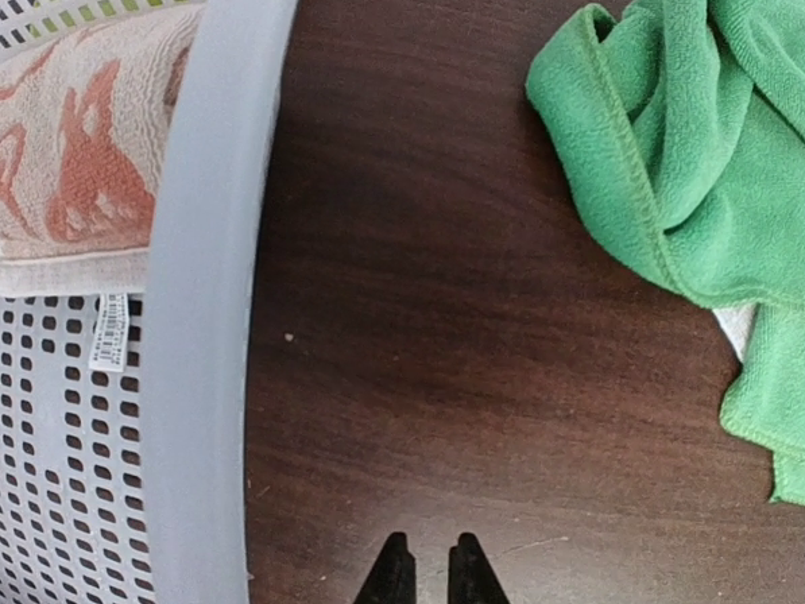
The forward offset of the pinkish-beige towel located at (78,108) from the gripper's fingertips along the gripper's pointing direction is 4.1 centimetres.
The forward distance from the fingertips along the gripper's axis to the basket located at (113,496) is 3.6 centimetres.
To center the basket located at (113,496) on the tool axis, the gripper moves 12.6 centimetres left and 3.7 centimetres down.
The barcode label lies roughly 14.0 centimetres from the fingertips.
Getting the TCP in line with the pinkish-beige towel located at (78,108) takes 9.7 centimetres left and 10.2 centimetres up.
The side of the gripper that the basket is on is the left.
